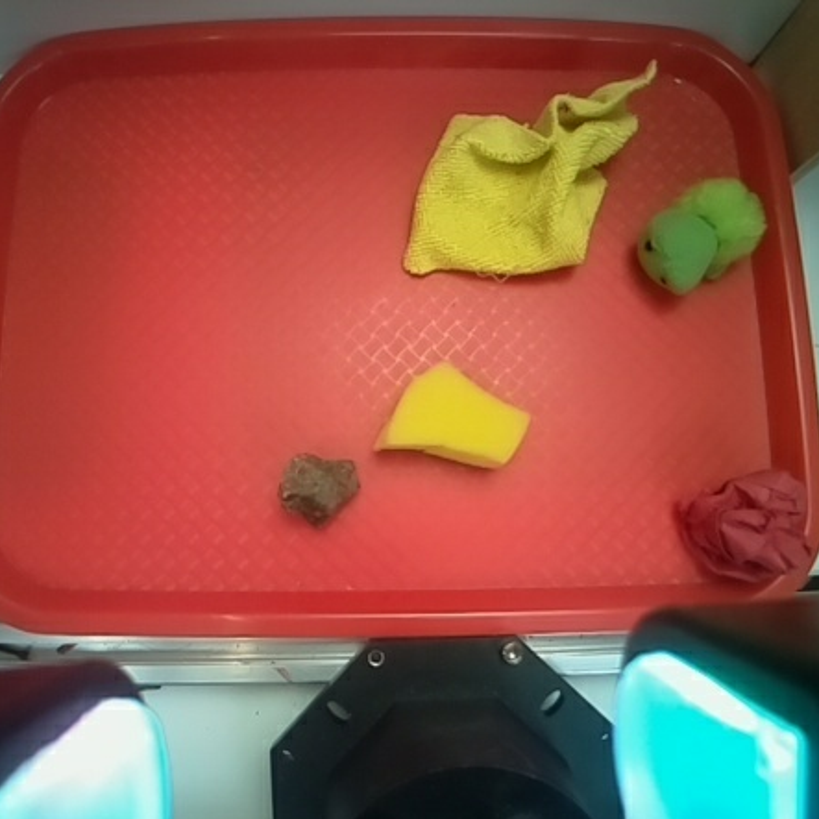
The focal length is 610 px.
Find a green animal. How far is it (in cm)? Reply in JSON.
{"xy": [703, 235], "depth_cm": 27.2}
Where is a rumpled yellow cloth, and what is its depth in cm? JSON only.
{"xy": [518, 183], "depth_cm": 28.5}
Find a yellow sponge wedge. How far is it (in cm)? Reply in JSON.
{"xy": [453, 418], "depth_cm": 26.5}
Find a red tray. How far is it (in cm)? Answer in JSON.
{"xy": [169, 278], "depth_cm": 29.4}
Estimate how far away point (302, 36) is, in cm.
29.7
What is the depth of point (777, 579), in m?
0.275
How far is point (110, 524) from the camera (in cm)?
28.4
